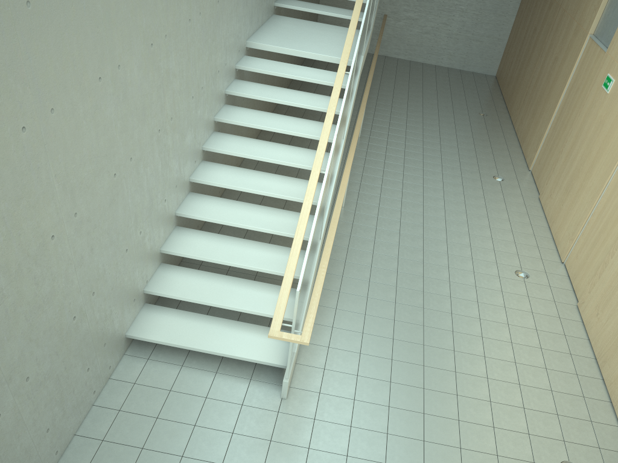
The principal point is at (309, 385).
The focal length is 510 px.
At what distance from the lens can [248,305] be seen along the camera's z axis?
194 inches

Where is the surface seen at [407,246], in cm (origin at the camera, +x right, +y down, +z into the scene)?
(128, -181, 670)

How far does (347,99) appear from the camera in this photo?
17.5 feet

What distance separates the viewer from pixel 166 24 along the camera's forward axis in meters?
4.26

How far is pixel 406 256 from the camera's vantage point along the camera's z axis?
6525mm

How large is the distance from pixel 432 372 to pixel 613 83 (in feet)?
15.3

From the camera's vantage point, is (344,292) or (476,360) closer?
(476,360)

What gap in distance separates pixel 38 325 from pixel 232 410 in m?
1.68

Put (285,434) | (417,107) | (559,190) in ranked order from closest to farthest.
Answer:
(285,434)
(559,190)
(417,107)

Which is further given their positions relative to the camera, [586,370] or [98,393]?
[586,370]

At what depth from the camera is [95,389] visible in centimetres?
429

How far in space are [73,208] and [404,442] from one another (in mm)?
3084

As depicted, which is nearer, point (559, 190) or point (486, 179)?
point (559, 190)

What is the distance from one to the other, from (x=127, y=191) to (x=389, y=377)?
2.82 meters

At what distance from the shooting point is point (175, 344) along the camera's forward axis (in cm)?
468

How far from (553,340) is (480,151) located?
5258 mm

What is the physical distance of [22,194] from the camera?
2862 millimetres

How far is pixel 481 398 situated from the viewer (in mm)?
4903

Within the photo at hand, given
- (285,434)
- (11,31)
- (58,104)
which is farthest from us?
(285,434)

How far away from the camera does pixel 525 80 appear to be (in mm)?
10276

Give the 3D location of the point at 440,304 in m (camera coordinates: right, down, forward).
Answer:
(1.51, -0.92, 5.89)

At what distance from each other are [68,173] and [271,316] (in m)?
2.12

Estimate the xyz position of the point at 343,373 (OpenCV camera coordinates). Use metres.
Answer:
(0.33, -0.11, 4.91)
